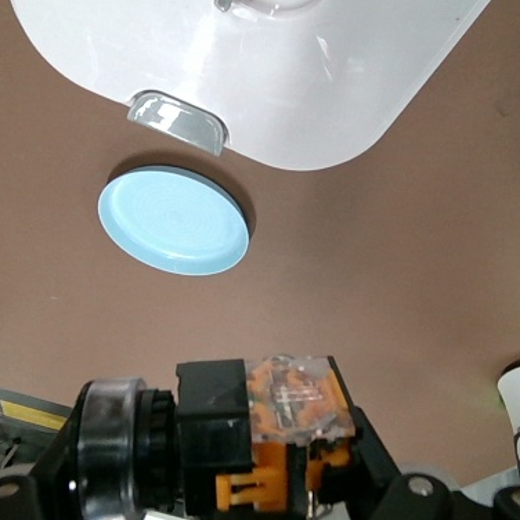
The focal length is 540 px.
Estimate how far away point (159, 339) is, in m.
0.912
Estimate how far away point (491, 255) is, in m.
0.616
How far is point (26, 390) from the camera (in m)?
1.213
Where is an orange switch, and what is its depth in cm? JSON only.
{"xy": [274, 477], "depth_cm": 11.5}
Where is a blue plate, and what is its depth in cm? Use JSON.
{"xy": [173, 221], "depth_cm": 65.8}
